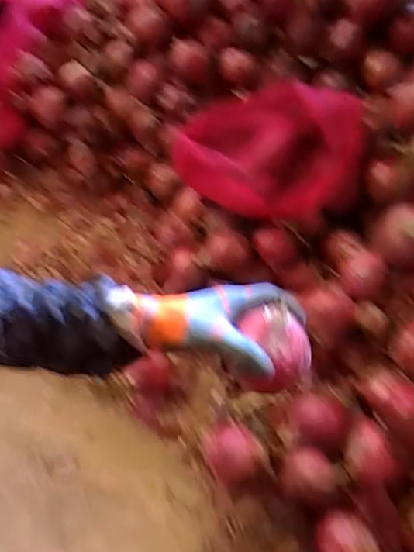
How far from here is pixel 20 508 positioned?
23.80 inches

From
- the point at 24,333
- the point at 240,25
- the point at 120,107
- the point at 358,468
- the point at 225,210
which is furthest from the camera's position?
the point at 120,107

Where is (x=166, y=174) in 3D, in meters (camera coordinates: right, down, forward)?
(-0.079, -0.195, 0.839)

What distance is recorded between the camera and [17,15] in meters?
1.019

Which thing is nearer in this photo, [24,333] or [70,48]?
[24,333]

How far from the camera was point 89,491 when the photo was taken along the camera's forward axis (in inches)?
24.14

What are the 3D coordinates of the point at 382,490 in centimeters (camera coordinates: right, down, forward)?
(23.2, 28.3, 57.4)

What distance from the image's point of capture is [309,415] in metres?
0.621

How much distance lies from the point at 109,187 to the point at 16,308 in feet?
1.852

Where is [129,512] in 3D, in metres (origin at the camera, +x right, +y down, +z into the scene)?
(-0.107, 0.325, 0.596)

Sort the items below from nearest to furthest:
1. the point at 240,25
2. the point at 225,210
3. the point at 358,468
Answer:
the point at 358,468
the point at 225,210
the point at 240,25

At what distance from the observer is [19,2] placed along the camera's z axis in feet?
3.424

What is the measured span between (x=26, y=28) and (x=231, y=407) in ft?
3.151

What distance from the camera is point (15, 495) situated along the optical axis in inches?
24.15

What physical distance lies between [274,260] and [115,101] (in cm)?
49.6

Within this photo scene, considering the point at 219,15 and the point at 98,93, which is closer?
the point at 219,15

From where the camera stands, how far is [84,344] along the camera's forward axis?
0.388m

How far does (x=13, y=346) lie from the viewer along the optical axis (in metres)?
0.380

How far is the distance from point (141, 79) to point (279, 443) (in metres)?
0.760

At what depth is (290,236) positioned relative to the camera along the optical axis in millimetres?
725

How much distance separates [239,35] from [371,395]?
0.694m

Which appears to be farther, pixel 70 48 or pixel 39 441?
pixel 70 48

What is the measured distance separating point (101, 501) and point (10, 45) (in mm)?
1016
